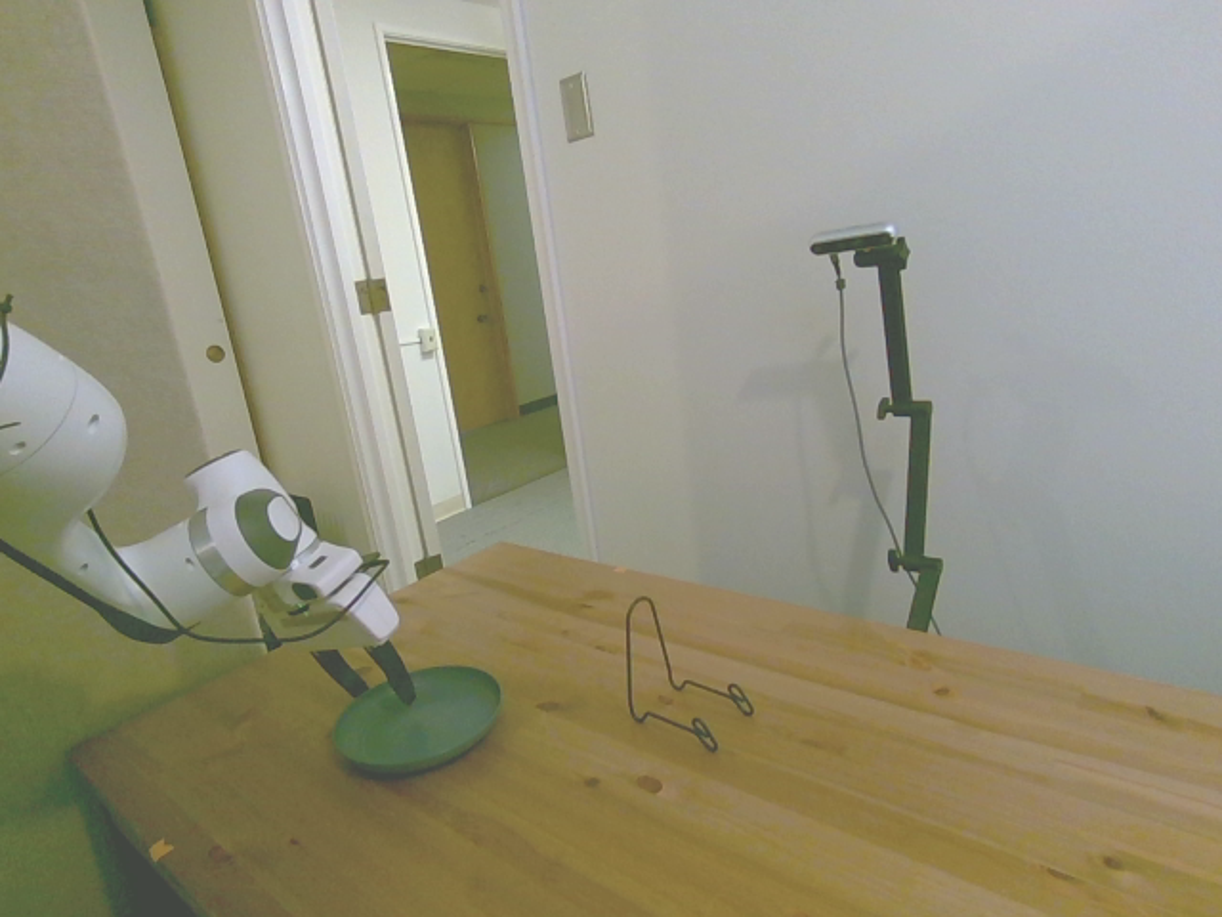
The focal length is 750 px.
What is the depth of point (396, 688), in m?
0.877
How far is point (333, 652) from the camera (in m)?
0.921
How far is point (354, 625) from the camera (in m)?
0.828
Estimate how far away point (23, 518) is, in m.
0.550
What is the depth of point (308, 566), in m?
0.823
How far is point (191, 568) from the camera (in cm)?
70.6
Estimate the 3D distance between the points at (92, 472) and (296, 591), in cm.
29.8
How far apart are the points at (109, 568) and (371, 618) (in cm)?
24.8
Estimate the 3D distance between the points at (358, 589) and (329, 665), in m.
0.170
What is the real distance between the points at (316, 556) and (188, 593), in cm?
14.6
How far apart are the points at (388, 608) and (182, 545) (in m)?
0.218
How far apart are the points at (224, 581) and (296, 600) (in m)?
0.112
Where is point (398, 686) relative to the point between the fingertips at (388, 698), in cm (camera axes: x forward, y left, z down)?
-4.5, -2.4, -2.8
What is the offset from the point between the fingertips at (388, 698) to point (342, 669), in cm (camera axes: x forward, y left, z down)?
0.4, 5.8, -3.4
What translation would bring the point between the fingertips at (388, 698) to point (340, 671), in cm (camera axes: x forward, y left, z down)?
0.1, 5.9, -3.2
